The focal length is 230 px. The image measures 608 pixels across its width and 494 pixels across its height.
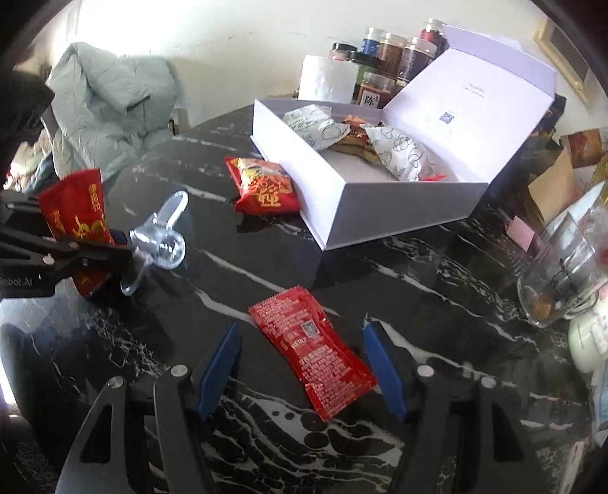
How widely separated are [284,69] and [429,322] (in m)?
0.678

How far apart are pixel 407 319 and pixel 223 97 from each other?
806 millimetres

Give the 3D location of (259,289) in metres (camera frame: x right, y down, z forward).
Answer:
(-0.027, 0.017, 0.146)

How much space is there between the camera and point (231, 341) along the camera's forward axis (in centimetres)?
10.1

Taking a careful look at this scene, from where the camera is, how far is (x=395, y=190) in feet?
0.492

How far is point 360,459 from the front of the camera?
8.8cm

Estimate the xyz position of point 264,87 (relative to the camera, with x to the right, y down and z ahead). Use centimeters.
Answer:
(-10.9, -51.4, 53.4)

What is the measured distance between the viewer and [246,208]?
0.572ft

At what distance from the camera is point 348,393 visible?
0.108 metres

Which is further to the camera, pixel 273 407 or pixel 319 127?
pixel 319 127

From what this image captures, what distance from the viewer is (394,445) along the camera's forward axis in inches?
3.65

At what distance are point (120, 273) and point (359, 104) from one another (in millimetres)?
446

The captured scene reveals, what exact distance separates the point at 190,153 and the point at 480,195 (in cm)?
36.8

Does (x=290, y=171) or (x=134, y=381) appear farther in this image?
(x=290, y=171)

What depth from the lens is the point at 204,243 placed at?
0.534ft

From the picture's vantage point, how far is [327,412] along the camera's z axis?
4.02 inches

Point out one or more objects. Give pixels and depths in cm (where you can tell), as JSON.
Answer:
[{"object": "open white box", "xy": [364, 197], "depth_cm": 14.4}, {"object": "paper roll", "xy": [326, 79], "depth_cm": 27.1}, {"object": "glass jar", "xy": [562, 281]}, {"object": "red printed snack bag", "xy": [262, 186], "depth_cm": 17.5}, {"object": "flat red sachet", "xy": [315, 350], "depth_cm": 12.0}, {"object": "pale green jacket", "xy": [110, 106]}]

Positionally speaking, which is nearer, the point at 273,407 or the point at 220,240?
the point at 273,407
